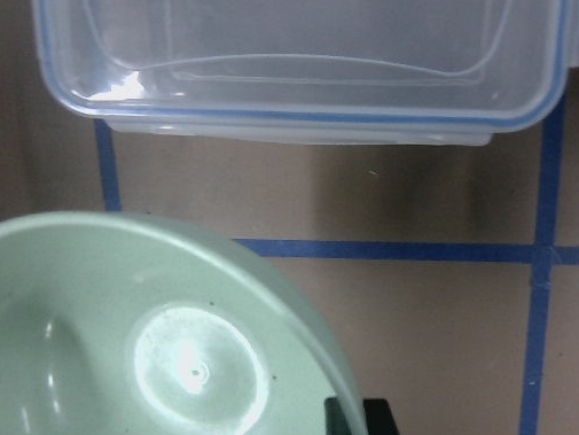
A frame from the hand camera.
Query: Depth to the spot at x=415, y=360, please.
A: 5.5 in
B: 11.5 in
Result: B
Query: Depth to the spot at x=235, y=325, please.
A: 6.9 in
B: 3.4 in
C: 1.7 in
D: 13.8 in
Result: A
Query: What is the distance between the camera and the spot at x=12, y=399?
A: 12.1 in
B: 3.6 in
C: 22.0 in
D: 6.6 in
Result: D
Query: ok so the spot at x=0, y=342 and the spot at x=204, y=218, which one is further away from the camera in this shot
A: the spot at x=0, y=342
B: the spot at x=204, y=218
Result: B
